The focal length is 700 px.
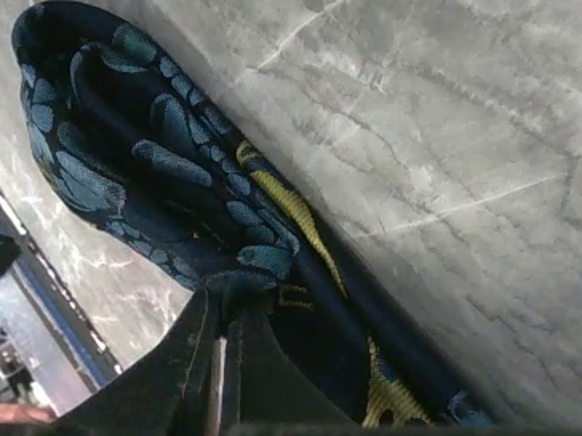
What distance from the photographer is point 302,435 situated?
33mm

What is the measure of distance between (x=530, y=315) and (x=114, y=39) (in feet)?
0.328

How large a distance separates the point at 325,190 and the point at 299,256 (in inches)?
0.56

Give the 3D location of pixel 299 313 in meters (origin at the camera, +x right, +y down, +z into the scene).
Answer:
(0.001, 0.018, 0.132)

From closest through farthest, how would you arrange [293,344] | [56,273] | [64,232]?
1. [293,344]
2. [64,232]
3. [56,273]

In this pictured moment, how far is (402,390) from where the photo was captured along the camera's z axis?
0.123 meters

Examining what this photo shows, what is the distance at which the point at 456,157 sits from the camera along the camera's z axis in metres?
0.095

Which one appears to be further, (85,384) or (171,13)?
(85,384)

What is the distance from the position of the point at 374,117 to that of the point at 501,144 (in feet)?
0.071

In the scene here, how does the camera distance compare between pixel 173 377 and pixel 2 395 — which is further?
pixel 2 395

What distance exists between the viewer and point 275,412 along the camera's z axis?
3.20 inches

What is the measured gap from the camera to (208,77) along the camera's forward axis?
0.447 feet

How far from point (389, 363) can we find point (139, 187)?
6.0 centimetres

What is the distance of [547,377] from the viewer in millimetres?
103

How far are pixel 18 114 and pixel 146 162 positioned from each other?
0.494 feet

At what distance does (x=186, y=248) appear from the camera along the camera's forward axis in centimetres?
13.9

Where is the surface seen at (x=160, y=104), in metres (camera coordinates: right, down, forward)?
(-0.027, -0.023, 0.141)

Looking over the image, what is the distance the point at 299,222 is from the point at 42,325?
415mm

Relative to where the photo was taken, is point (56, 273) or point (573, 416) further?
point (56, 273)

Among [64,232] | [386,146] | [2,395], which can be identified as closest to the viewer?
[386,146]

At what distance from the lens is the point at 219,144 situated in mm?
137

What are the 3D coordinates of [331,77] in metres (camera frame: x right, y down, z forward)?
(0.006, -0.021, 0.107)

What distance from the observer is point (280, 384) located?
0.299 ft
